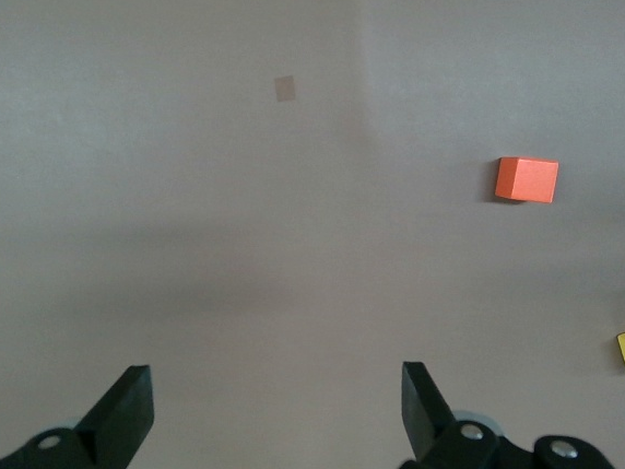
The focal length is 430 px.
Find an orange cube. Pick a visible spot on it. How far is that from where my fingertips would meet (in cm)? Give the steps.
Where the fingertips would meet: at (279, 371), depth ~ 16.4 cm
Orange cube: at (527, 179), depth ~ 48.6 cm
Forward = object depth - fingertip depth = 48.6 - 16.4 = 32.2 cm
Right of the fingertips ~ 26.6 cm
Down from the fingertips ~ -9.9 cm
Distance = sqrt(forward**2 + right**2 + down**2) = sqrt(32.2**2 + 26.6**2 + (-9.9)**2) = 42.9 cm
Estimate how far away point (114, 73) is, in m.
0.526
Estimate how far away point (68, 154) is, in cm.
54.2
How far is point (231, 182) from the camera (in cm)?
54.0
